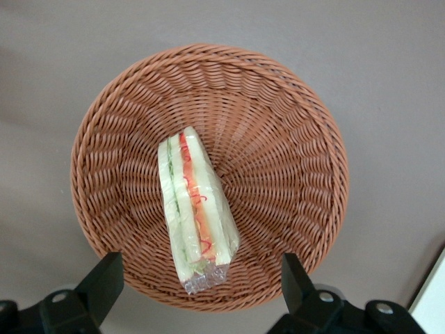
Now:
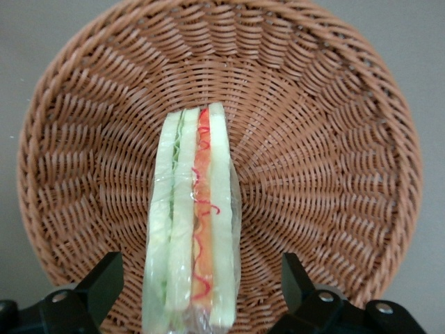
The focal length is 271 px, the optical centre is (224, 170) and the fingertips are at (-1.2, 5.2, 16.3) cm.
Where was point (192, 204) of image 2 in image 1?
[189, 199]
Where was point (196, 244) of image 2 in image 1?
[197, 222]
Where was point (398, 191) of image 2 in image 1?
[333, 187]
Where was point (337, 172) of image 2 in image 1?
[298, 173]
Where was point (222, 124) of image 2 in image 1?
[196, 141]
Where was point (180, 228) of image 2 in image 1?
[184, 215]
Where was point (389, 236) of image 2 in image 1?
[328, 218]
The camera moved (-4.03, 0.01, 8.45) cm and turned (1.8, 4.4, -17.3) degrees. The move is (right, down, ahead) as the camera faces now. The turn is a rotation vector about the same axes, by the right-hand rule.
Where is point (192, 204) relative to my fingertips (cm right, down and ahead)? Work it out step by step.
Match in image 1: (189, 199)
Lens distortion: small
Corrected for the turn = (189, 199) rotated by (-1.8, -4.4, 17.3) degrees = (159, 193)
Disparity in x = 159 − 192 = -33 px
Pixels from centre = 159 − 224 = -65 px
Depth = (focal length × move right − pixels from centre × move ahead) ÷ disparity = (271 × (-4.03) − (-65) × 8.45) ÷ (-33) = (-1092.13 − (-549.25)) ÷ (-33) = -542.88 ÷ (-33) = 16.5 cm
Right of the camera = (x − centre x) × depth ÷ focal length = (192 − 224) × 16.5 ÷ 271 = -1.9 cm
Down from the camera = (y − centre y) × depth ÷ focal length = (204 − 170) × 16.5 ÷ 271 = 2.1 cm
From the fingertips = (right, down, depth) − fingertips = (-1.9, 2.1, 16.5) − (-1.2, 5.2, 16.3) = (-0.7, -3.1, 0.2) cm
Is that point where the fingertips would close? no
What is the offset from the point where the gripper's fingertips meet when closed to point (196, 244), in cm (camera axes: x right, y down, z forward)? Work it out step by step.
Match in image 1: (197, 222)
Lens distortion: small
Corrected for the turn = (197, 222) rotated by (-1.8, -4.4, 17.3) degrees = (160, 218)
Disparity in x = 160 − 196 = -36 px
Pixels from centre = 160 − 224 = -64 px
Depth = (focal length × move right − pixels from centre × move ahead) ÷ disparity = (271 × (-4.03) − (-64) × 8.45) ÷ (-36) = (-1092.13 − (-540.8)) ÷ (-36) = -551.33 ÷ (-36) = 15.3 cm
Right of the camera = (x − centre x) × depth ÷ focal length = (196 − 224) × 15.3 ÷ 271 = -1.6 cm
Down from the camera = (y − centre y) × depth ÷ focal length = (244 − 170) × 15.3 ÷ 271 = 4.2 cm
From the fingertips = (right, down, depth) − fingertips = (-1.6, 4.2, 15.3) − (-1.2, 5.2, 16.3) = (-0.4, -1.0, -1.0) cm
Is that point where the fingertips would close? maybe
